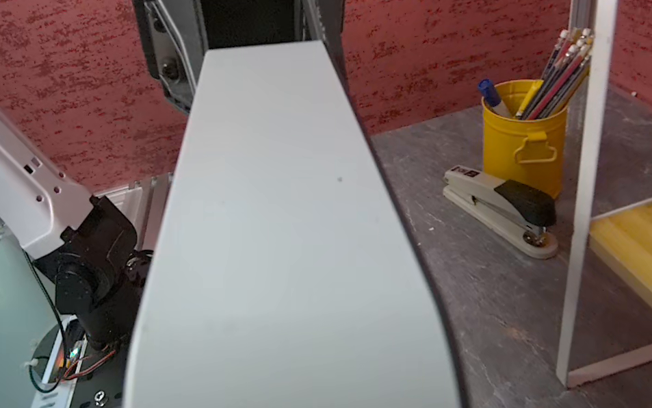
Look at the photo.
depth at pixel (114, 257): 466 mm.
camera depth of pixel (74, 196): 437 mm.
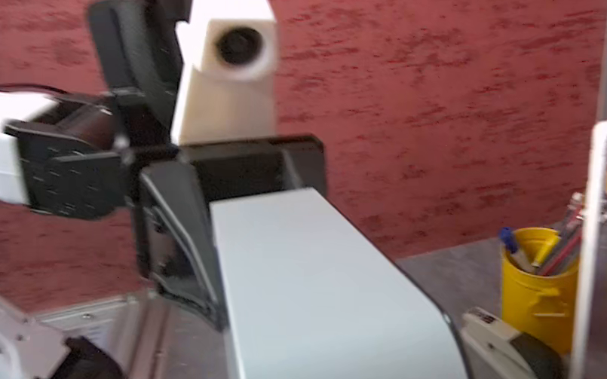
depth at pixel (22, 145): 341 mm.
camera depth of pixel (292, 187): 260 mm.
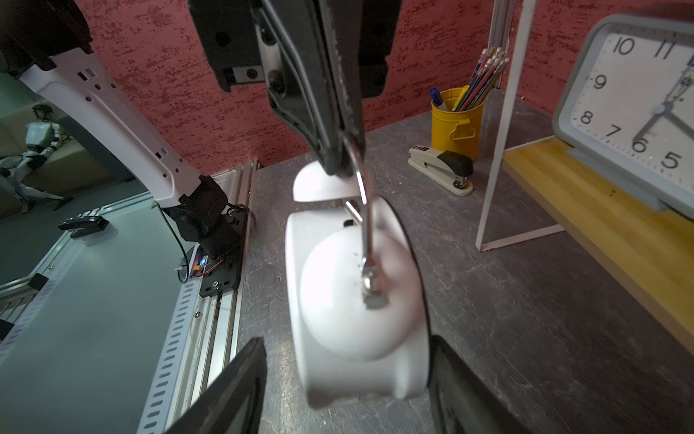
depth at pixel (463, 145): 466 mm.
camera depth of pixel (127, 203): 735 mm.
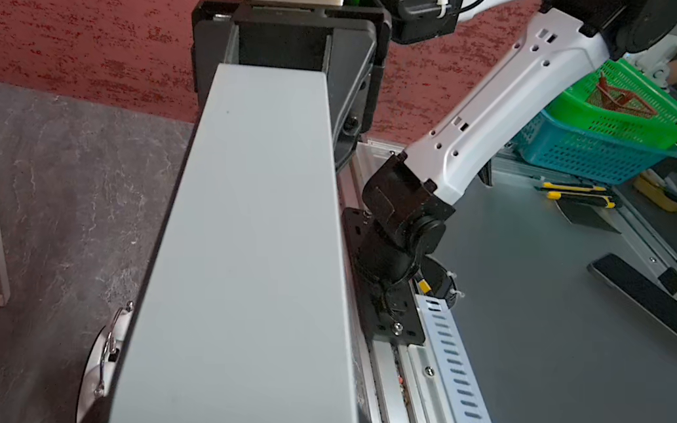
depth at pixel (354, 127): 230 mm.
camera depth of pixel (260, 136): 125 mm.
